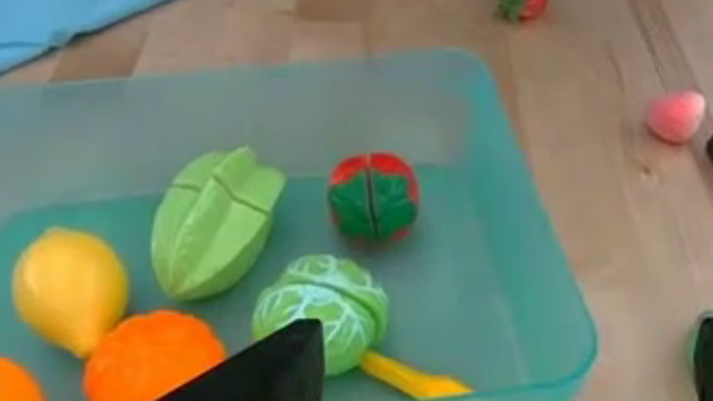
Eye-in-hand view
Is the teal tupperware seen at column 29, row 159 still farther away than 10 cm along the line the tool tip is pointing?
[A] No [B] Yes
B
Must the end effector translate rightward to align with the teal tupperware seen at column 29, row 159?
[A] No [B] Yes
A
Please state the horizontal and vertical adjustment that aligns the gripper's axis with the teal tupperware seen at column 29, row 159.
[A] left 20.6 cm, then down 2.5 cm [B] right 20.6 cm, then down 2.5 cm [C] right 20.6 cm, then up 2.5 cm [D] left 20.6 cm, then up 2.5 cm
A
